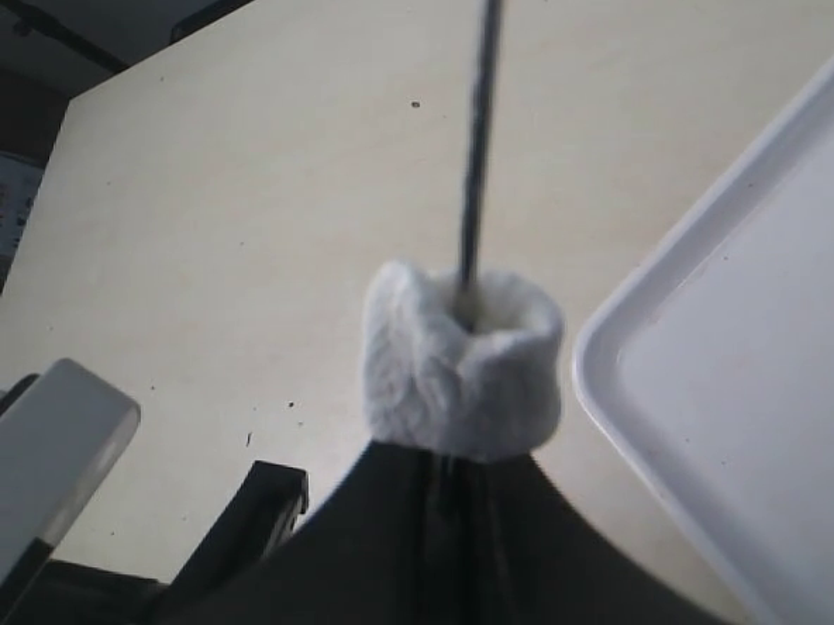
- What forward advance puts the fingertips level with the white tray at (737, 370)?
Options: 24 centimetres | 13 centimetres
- 13 centimetres
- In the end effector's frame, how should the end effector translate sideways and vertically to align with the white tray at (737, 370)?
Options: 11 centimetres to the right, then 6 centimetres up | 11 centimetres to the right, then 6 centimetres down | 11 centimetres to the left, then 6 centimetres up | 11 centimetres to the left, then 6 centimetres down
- 11 centimetres to the right, then 6 centimetres down
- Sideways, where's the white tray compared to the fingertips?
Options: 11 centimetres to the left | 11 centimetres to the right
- 11 centimetres to the right
